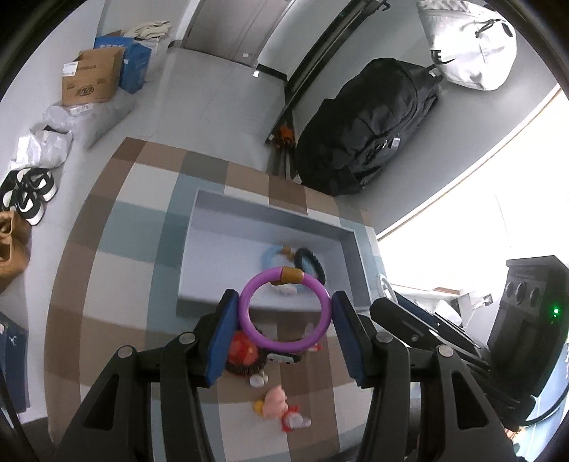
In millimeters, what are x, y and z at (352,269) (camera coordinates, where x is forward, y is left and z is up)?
(240, -78, -31)

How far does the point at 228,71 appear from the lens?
1450mm

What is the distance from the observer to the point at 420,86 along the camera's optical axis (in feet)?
1.040

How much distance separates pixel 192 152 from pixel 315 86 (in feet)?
3.708

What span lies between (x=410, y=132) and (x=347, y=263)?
386mm

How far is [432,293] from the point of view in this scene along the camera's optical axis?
1099mm

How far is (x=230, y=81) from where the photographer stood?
1.354 m

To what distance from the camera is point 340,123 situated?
0.453 metres

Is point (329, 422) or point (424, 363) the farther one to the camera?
point (329, 422)

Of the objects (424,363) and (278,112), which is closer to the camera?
(424,363)

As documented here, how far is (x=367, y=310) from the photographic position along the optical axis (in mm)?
203

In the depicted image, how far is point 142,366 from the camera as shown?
0.060 m

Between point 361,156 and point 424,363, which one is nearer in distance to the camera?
point 424,363

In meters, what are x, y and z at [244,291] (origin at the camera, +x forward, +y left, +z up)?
(0.114, 0.021, -0.026)

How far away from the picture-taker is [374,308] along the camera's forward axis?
0.433ft

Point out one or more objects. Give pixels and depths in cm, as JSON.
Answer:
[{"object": "checked bench", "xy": [117, 270], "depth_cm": 15.7}, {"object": "grey box", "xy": [199, 248], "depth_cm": 21.0}]

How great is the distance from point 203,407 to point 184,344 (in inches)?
4.98

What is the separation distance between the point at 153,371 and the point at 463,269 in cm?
122.5
